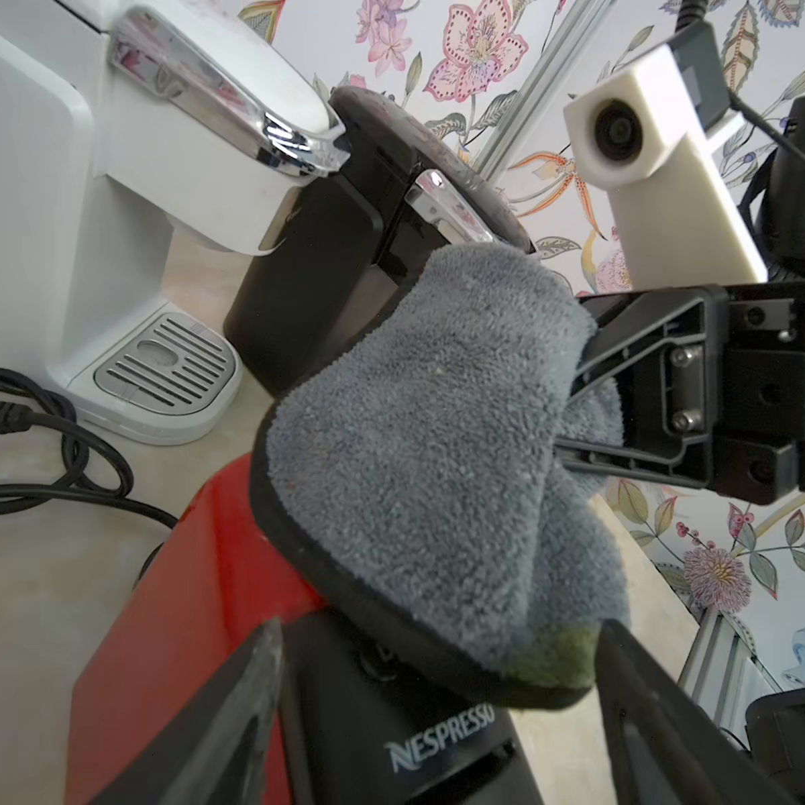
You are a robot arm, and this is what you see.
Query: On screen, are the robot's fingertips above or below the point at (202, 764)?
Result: In the photo, the robot's fingertips are above the point at (202, 764).
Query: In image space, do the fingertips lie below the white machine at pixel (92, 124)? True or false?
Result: True.
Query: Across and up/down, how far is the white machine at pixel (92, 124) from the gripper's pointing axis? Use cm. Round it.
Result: The in-plane displacement from the gripper axis to the white machine at pixel (92, 124) amounts to 17 cm left and 10 cm up.
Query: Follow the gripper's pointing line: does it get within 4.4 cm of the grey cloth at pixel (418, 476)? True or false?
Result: True
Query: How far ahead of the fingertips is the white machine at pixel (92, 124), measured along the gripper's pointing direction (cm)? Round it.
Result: Looks like 18 cm.
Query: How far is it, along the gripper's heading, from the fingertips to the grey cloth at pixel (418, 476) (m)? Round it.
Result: The grey cloth at pixel (418, 476) is 0.02 m ahead.
